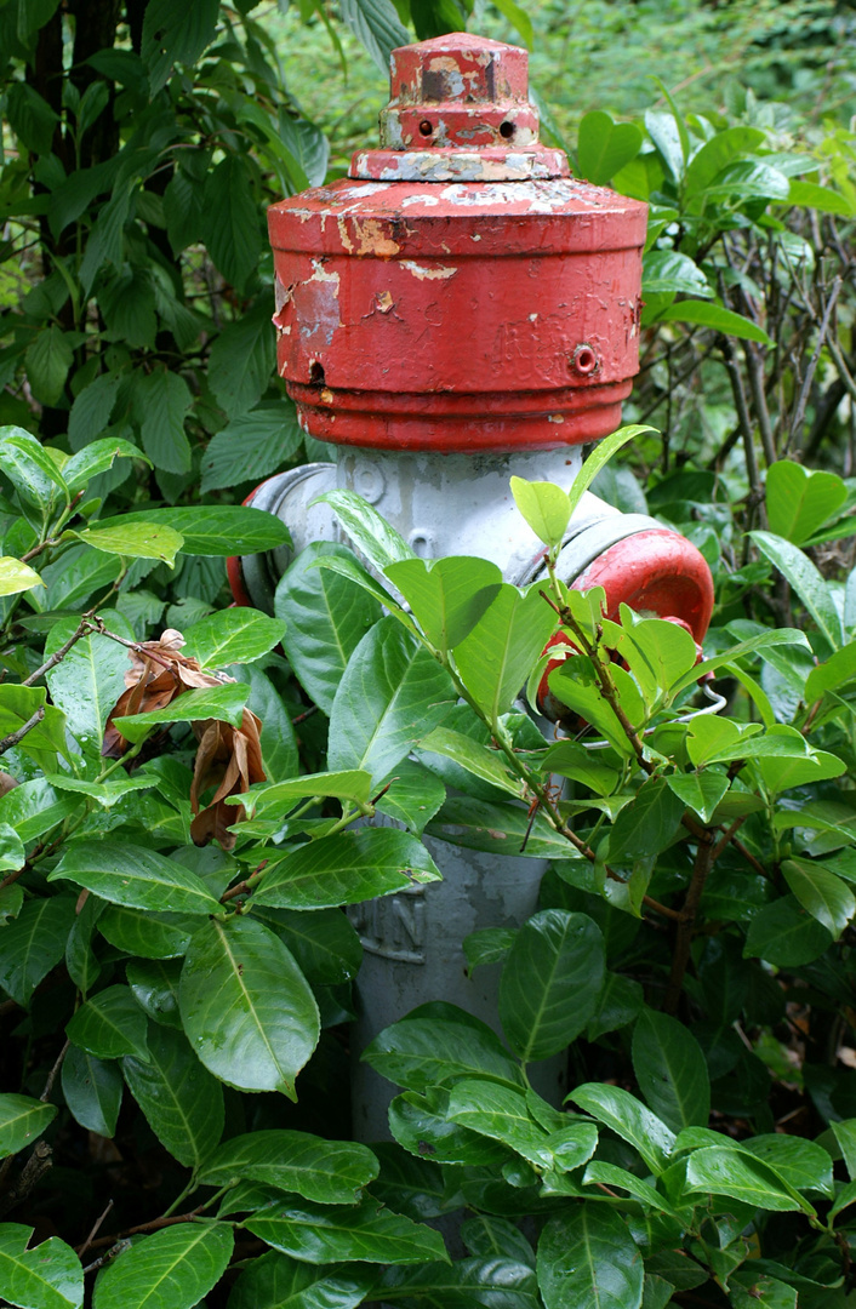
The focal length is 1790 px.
Q1. Planning a pinch grasp on the withered leaf cluster: how wide is it? (Unit: cm)
A1. 9.7 cm

